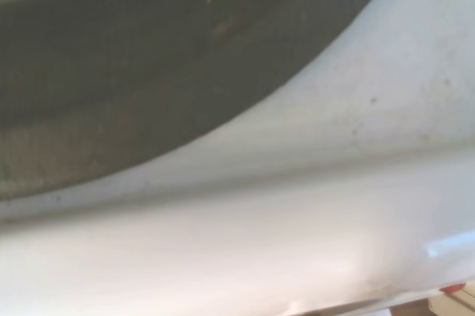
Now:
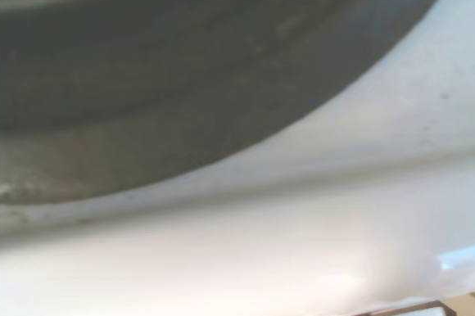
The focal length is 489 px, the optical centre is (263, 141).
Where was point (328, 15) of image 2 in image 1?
[256, 19]
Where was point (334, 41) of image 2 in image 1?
[262, 45]
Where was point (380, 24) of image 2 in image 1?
[307, 29]
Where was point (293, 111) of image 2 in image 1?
[220, 113]
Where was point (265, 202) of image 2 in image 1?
[191, 203]
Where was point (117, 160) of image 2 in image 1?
[40, 159]
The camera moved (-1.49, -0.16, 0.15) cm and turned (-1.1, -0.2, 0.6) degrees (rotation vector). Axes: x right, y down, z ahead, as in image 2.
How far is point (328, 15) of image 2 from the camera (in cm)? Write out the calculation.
Same point in image 1: (256, 19)
Lens distortion: small
Corrected for the turn = (256, 19) rotated by (1.1, 0.2, -0.6) degrees = (256, 9)
Disparity in x = 256 − 328 = -72 px
Pixels from centre = 256 − 263 = -7 px
Depth = (focal length × move right − pixels from centre × move ahead) / disparity = (489 × (-1.49) − (-7) × 0.15) / (-72) = (-728.61 − (-1.05)) / (-72) = -727.56 / (-72) = 10.1 cm
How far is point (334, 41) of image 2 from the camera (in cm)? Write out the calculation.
Same point in image 1: (262, 45)
Lens distortion: small
Corrected for the turn = (262, 45) rotated by (1.1, 0.2, -0.6) degrees = (263, 35)
Disparity in x = 263 − 334 = -71 px
Pixels from centre = 263 − 263 = 0 px
Depth = (focal length × move right − pixels from centre × move ahead) / disparity = (489 × (-1.49) − 0 × 0.15) / (-71) = (-728.61 − 0) / (-71) = -728.61 / (-71) = 10.3 cm
